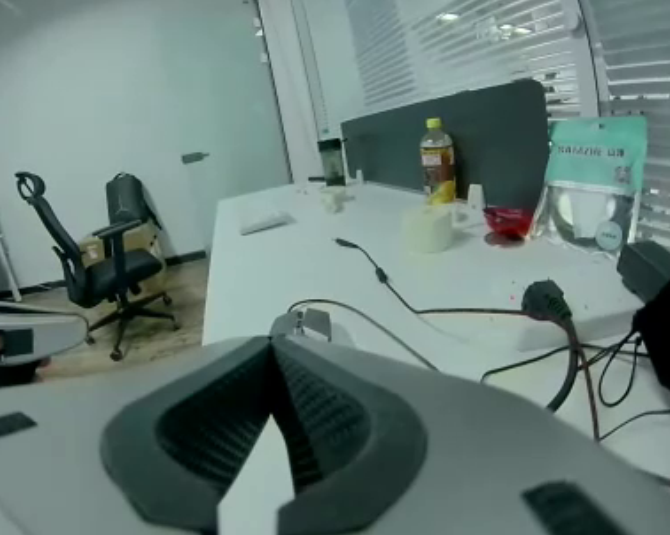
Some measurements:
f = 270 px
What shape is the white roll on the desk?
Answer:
Cylindrical.
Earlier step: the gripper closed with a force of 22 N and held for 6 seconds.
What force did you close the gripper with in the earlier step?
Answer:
I closed the gripper with a force of 22 N.
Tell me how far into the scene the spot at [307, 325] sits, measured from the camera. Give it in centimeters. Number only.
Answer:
26
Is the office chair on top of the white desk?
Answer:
No, it's on the floor.
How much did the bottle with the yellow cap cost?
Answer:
I can't tell the bottle's price from a photo.
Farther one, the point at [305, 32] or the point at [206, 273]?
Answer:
point at [206, 273]
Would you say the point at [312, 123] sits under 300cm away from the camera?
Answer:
Yes.
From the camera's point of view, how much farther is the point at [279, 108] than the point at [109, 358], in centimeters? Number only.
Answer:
77
